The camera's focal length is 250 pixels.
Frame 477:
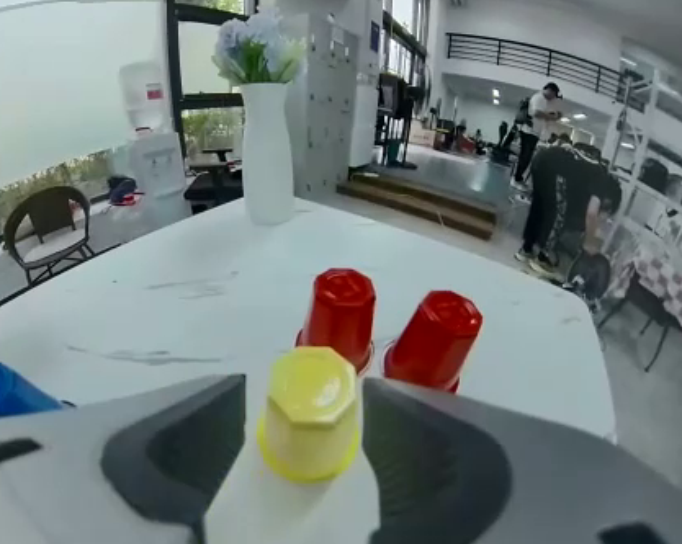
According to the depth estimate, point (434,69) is 16.4 feet from the camera.
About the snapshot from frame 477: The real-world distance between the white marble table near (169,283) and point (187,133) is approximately 7.9 feet.
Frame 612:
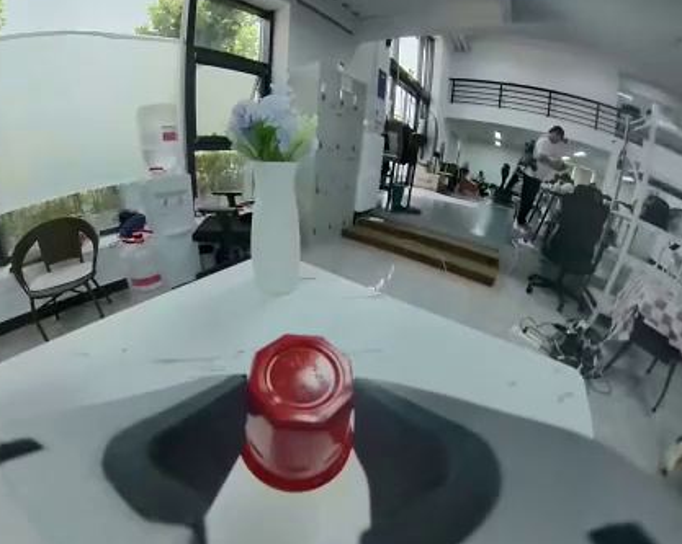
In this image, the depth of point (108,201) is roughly 4.9 feet.
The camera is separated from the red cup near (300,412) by 0.3 feet.
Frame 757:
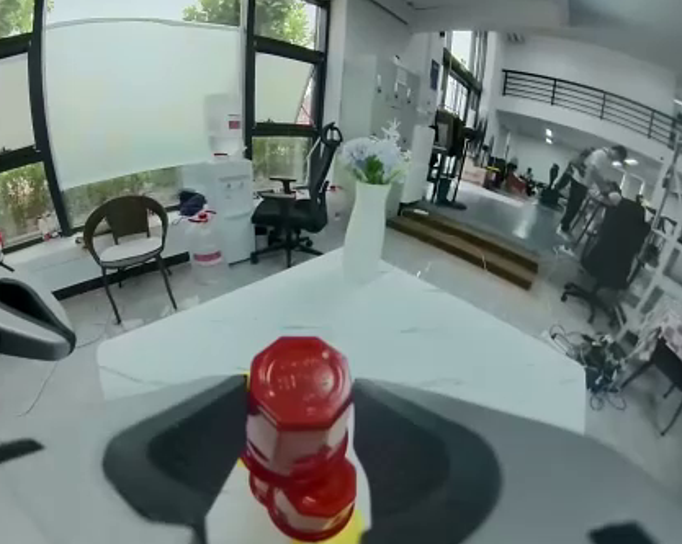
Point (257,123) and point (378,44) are 5.8 feet apart.
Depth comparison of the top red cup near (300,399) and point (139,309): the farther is point (139,309).
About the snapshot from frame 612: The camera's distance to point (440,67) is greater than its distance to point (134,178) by 10.6 feet.
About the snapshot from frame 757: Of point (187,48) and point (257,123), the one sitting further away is point (257,123).
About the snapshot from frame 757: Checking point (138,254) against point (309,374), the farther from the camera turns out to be point (138,254).
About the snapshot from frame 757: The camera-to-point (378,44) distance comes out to 7.4 feet.
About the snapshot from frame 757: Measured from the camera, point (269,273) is 6.3 feet away.
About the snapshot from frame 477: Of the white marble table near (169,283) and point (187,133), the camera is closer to the white marble table near (169,283).
